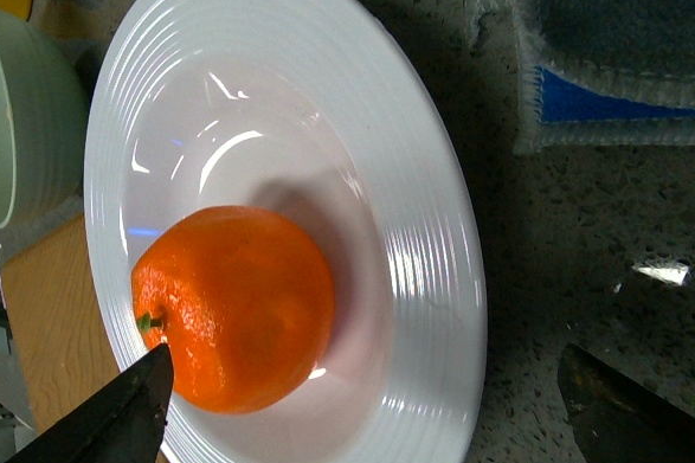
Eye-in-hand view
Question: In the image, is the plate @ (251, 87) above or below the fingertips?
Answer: Above

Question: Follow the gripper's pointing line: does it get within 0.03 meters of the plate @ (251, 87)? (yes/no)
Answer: No

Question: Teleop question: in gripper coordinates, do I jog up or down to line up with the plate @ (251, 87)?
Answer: Up

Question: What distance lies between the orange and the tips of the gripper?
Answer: 0.054 meters

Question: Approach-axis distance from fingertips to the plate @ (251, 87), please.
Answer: 0.100 meters

